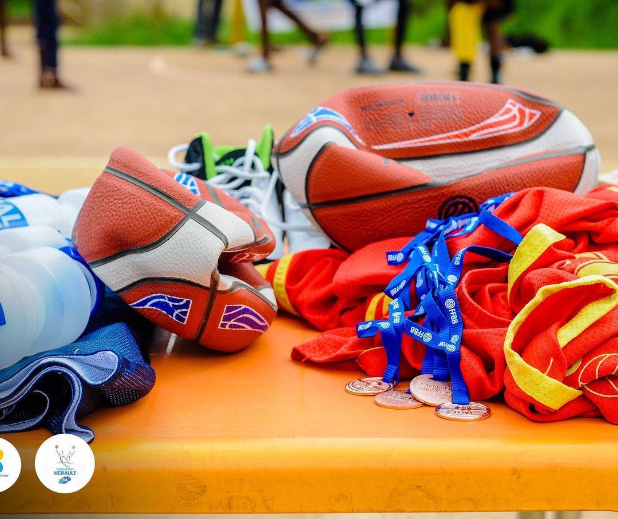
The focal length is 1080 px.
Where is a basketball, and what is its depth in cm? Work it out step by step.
Location: (427, 155)
Opposite edges: (279, 173), (591, 136)
Span in the image = √((591 − 279)² + (173 − 136)²) = 314 px
Actual span ≈ 30.7 cm
Distance from the camera = focal length × actual span ÷ span in the image = 1080 × 30.7 ÷ 314 = 105.6 cm
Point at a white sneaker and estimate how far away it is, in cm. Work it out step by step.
Location: (252, 187)
Opposite edges: (193, 139), (327, 248)
Span in the image = √((327 − 193)² + (248 − 139)²) = 173 px
Actual span ≈ 19.1 cm
Distance from the camera = focal length × actual span ÷ span in the image = 1080 × 19.1 ÷ 173 = 119.2 cm
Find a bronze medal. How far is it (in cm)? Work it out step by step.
Location: (463, 411)
Opposite edges: (435, 411), (491, 412)
Span in the image = √((491 − 435)² + (412 − 411)²) = 56 px
Actual span ≈ 4.4 cm
Distance from the camera = focal length × actual span ÷ span in the image = 1080 × 4.4 ÷ 56 = 84.9 cm
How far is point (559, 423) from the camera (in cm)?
84.5
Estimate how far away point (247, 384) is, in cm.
92.3
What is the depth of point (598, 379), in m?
0.833
